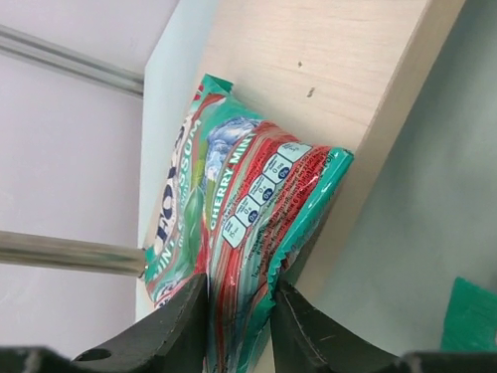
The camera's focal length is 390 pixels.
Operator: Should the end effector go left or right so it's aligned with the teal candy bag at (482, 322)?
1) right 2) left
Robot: 1
